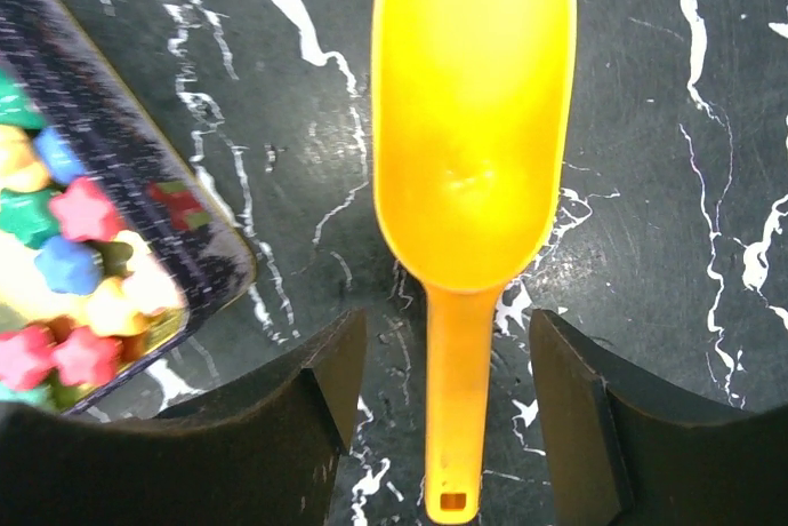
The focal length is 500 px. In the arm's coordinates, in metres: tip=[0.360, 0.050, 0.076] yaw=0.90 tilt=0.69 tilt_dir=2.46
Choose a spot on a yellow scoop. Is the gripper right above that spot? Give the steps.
Yellow scoop: at (472, 33)
Spot straight below the gripper: (447, 306)
Gap right in the image ≈ 0.008 m
Gap up in the image ≈ 0.079 m
Image right, in the arm's axes = (cos(yaw), sin(yaw)) = (cos(0.90), sin(0.90)) = (0.622, 0.783)
Image up, in the arm's axes = (-sin(yaw), cos(yaw)) = (-0.783, 0.622)
Move = gap right × image right + gap up × image up = 0.008 × (0.622, 0.783) + 0.079 × (-0.783, 0.622) = (-0.057, 0.055) m
New position = tip + move = (0.360, 0.050) + (-0.057, 0.055) = (0.303, 0.105) m
Distance to move = √((-0.057)² + 0.055²) = 0.079 m
Lined up (within 0.02 m)? 0.079 ≥ 0.02, so no
